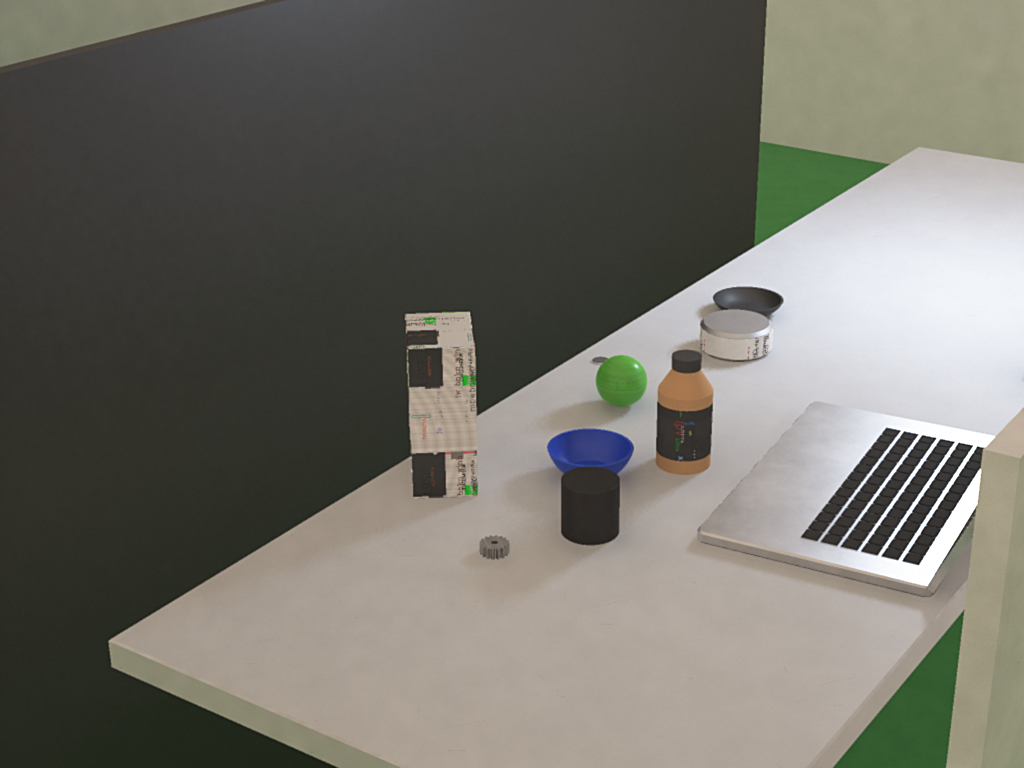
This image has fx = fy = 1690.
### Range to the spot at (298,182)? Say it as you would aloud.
Six feet.

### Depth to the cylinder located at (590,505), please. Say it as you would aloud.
Five feet.

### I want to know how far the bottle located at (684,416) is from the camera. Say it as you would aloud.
Six feet.

